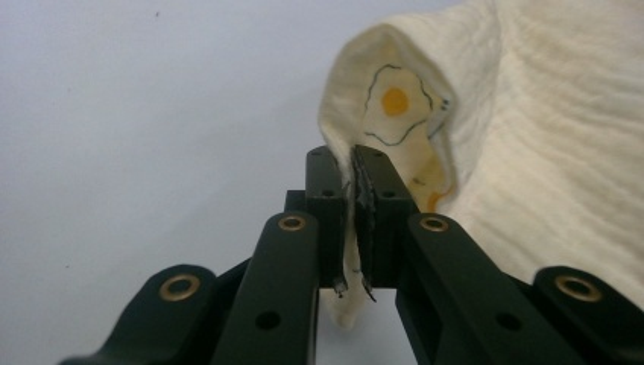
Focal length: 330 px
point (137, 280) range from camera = 4.3 in
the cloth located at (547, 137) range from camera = 6.3 in
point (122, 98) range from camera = 5.7 in
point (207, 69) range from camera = 6.2 in
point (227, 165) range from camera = 5.3 in
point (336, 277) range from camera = 3.3 in
